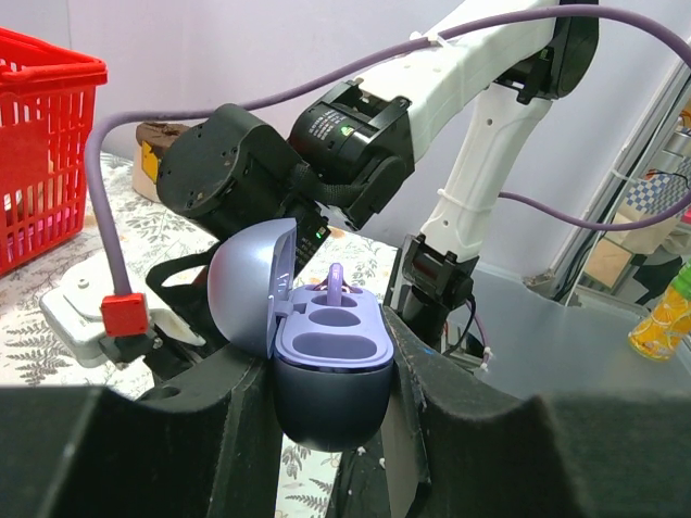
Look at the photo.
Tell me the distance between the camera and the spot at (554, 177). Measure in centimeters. 75.8 cm
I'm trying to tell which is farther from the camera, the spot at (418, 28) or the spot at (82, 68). the spot at (418, 28)
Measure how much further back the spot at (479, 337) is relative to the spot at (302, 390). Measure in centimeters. 55.5 cm
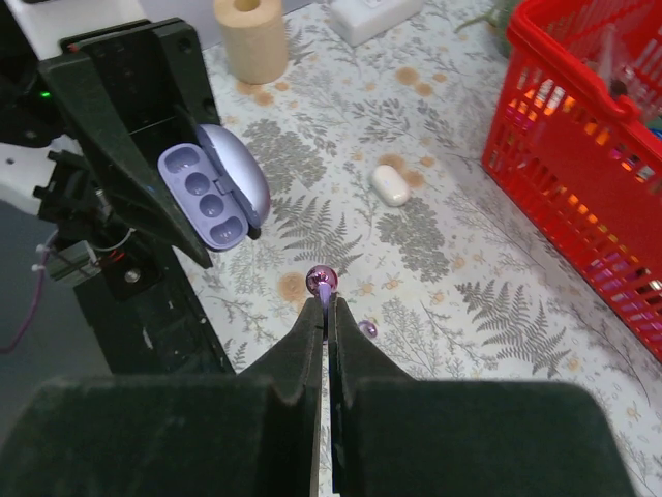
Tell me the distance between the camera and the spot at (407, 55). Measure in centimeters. 69.9 cm
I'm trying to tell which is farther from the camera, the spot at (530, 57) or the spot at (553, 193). the spot at (553, 193)
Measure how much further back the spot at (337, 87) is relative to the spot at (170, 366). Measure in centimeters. 17.0 cm
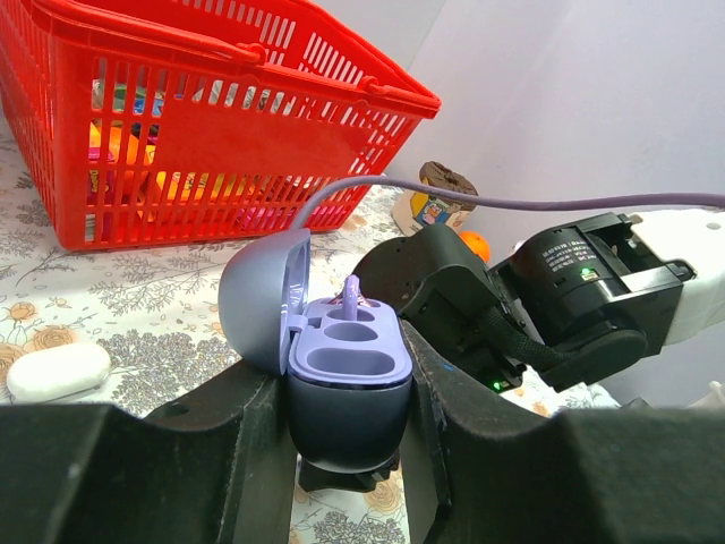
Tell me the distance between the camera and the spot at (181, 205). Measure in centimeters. 46.0 cm
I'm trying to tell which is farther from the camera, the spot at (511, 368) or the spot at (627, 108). the spot at (627, 108)
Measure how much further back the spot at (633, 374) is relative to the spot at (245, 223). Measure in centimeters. 18.1 cm
